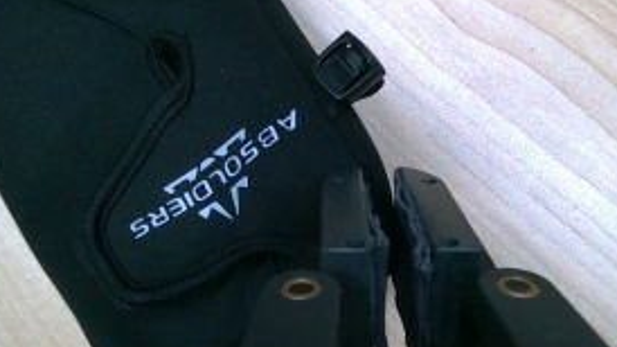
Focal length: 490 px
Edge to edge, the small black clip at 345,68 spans 12 millimeters.
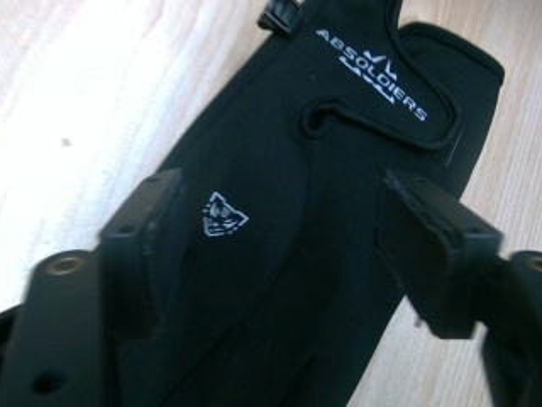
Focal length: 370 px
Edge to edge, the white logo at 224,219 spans 11 millimeters.
